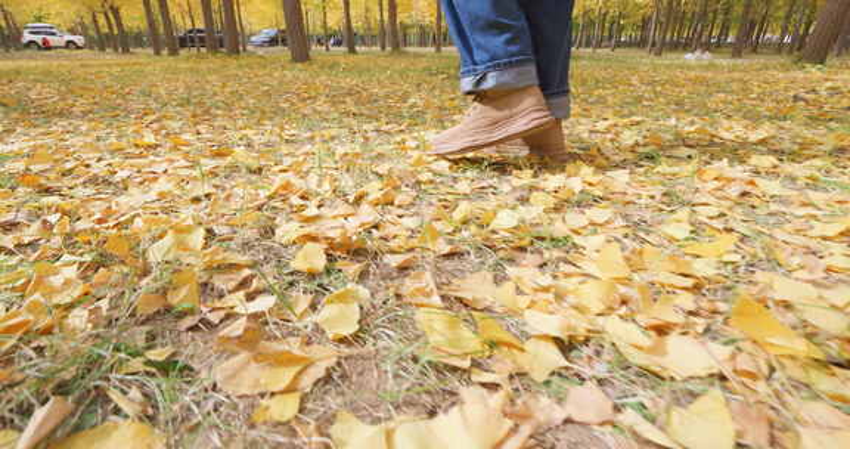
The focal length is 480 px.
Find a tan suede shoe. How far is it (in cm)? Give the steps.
Position in the image: (496, 121)
Edge pixels: (431, 151), (545, 101)
Apparent size = sqrt((545 - 431)^2 + (151 - 101)^2) = 124 px
True size ≈ 26.0 cm
Distance = focal length * true size / apparent size = 480 * 26.0 / 124 = 100.6 cm
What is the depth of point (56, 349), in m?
0.50
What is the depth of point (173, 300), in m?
0.57
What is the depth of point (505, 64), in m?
0.96
